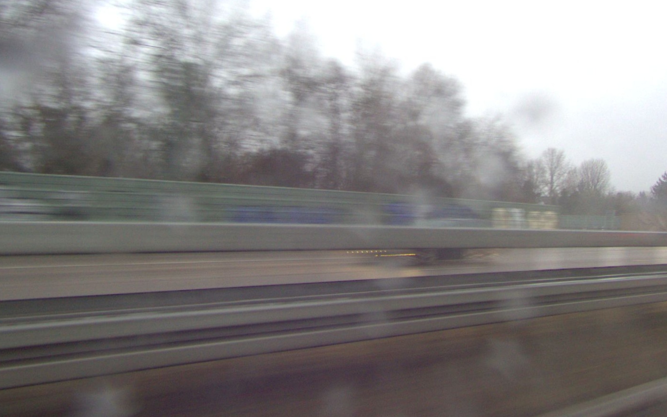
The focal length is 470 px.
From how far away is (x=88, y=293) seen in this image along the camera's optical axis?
3.08 metres

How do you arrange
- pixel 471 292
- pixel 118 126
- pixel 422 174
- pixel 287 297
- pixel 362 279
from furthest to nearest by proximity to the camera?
pixel 422 174 → pixel 118 126 → pixel 362 279 → pixel 471 292 → pixel 287 297

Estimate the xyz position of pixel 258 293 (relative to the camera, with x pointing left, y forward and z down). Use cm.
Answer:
(62, 386, 68)

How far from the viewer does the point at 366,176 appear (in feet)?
80.2

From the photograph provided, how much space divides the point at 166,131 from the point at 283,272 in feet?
63.3

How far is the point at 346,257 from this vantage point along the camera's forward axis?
148 inches

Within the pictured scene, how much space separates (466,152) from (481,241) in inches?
1054

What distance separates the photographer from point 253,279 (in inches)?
137

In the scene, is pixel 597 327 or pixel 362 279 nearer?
pixel 362 279

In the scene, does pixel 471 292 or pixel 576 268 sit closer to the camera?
pixel 471 292

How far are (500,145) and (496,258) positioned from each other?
1179 inches

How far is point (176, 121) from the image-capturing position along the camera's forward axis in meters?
21.4

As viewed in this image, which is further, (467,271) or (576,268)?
(576,268)

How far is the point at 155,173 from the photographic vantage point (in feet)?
70.2

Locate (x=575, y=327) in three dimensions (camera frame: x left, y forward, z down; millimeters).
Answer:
(-2971, 5721, 1406)

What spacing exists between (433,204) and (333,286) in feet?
71.0

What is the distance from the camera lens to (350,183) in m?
23.6

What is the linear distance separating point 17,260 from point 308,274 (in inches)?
79.7

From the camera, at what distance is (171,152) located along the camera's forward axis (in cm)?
2151

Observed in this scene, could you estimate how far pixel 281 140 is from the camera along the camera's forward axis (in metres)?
26.1

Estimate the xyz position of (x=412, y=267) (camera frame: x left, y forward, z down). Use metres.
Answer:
(-0.69, 4.09, 0.50)

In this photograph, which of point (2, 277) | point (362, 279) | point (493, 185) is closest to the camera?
point (2, 277)

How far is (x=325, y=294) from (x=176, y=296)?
1.21 m
